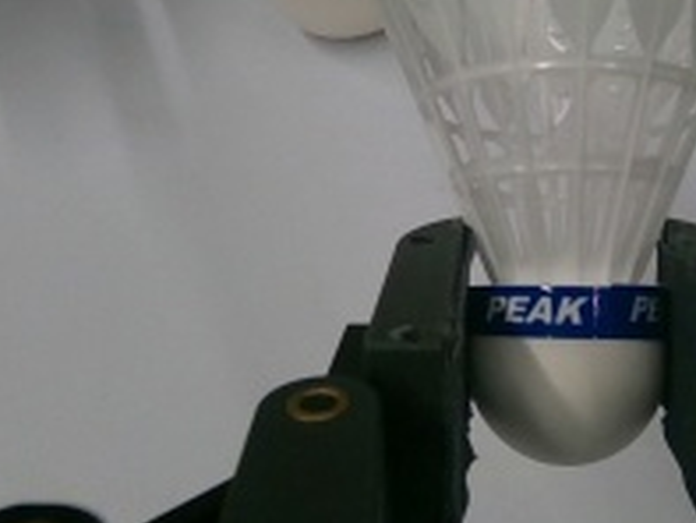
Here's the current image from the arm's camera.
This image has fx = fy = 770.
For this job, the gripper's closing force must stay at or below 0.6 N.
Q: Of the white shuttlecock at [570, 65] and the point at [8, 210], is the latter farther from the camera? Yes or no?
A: yes
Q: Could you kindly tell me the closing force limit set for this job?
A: 0.6 N
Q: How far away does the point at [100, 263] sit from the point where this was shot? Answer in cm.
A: approximately 28.8 centimetres
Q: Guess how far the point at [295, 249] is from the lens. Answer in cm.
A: approximately 27.0 centimetres
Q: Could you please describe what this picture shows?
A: A dark gripper is holding a white shuttlecock with a blue band reading "PEAK" against a plain pale background, with part of a rounded off-white object at the top edge.
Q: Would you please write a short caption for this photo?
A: Shuttlecock held in a dark gripper
